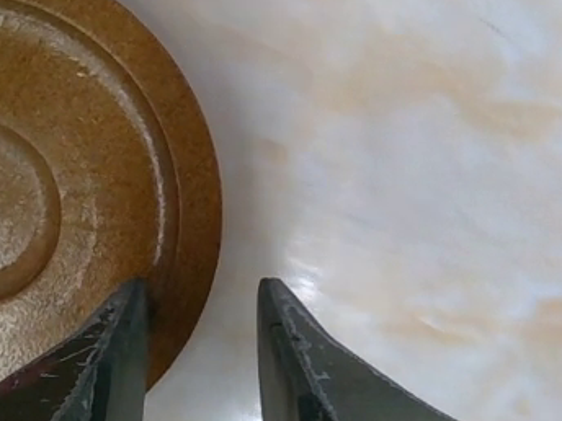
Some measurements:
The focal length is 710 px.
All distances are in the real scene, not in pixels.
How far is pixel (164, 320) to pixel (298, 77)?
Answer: Approx. 6 centimeters
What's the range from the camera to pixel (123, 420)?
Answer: Approx. 10 centimeters
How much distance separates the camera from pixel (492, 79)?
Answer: Approx. 16 centimeters
